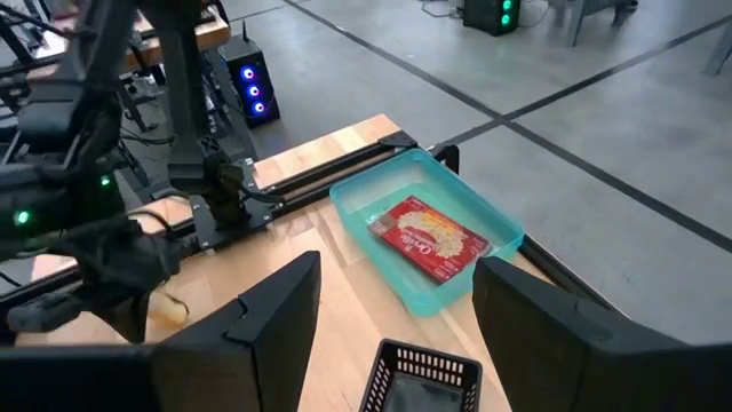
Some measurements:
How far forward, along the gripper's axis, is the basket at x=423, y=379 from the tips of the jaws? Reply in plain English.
The forward offset of the basket at x=423, y=379 from the gripper's fingertips along the gripper's pointing direction is 9.3 in.
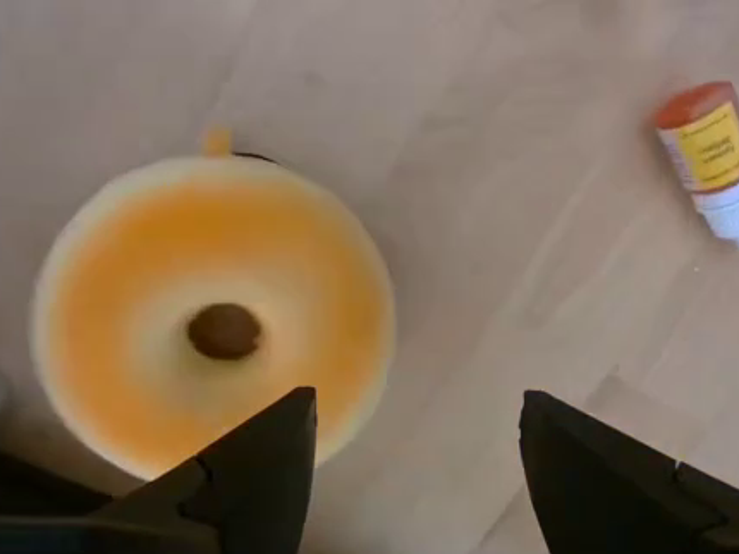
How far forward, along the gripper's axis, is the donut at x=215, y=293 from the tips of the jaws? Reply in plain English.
The forward offset of the donut at x=215, y=293 from the gripper's fingertips along the gripper's pointing direction is 1.2 in.
